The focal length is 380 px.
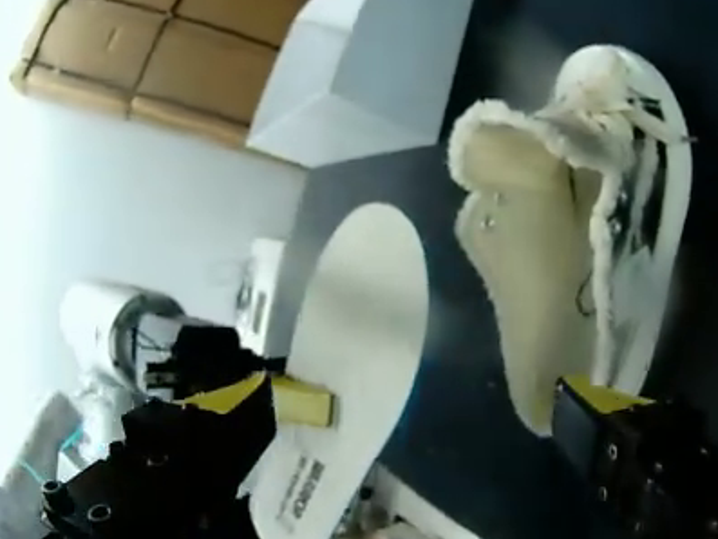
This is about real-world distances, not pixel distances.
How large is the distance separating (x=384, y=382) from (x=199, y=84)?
4.605 feet

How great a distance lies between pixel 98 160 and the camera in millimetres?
1170

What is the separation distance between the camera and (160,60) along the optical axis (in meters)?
1.13

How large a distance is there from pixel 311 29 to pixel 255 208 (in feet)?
3.02

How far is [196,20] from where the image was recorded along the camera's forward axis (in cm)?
116.0

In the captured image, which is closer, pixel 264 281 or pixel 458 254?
pixel 458 254

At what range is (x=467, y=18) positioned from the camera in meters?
0.40

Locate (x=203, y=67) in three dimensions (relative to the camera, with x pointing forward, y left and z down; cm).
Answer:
(120.8, 60.8, -73.1)

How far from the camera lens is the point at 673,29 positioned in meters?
0.17

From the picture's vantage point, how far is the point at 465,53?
0.39 metres

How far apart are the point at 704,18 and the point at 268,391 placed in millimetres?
357

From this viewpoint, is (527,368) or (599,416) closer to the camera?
(599,416)

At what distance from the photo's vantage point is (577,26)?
254mm

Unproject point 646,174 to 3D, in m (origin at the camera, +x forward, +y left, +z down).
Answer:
(0.155, -0.149, -0.049)

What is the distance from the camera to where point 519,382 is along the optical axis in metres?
0.21

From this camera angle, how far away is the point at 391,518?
141.7 cm

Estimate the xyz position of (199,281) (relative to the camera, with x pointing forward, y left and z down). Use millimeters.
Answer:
(1432, 634, 51)

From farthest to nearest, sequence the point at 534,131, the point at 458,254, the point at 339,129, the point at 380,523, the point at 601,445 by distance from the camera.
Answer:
1. the point at 380,523
2. the point at 339,129
3. the point at 458,254
4. the point at 534,131
5. the point at 601,445

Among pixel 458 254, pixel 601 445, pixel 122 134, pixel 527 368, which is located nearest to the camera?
pixel 601 445

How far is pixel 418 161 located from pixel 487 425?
0.967 feet

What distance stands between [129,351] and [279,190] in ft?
4.26

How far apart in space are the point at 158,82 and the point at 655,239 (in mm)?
1499

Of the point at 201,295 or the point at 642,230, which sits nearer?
the point at 642,230
